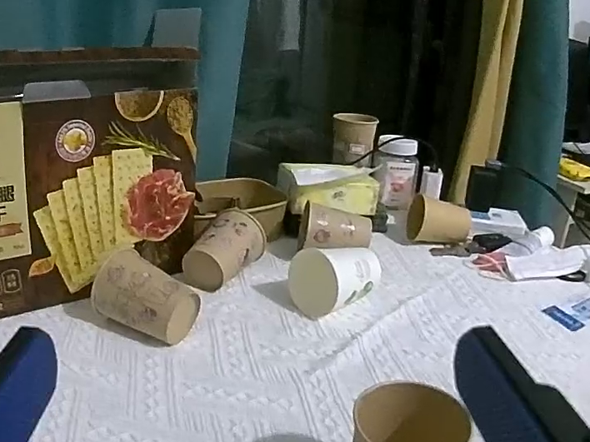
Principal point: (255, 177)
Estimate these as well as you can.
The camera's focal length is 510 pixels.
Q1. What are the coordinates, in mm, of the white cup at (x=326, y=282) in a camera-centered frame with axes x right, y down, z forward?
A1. (72, 97, 500)

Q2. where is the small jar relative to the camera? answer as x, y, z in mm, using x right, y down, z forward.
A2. (228, -48, 803)

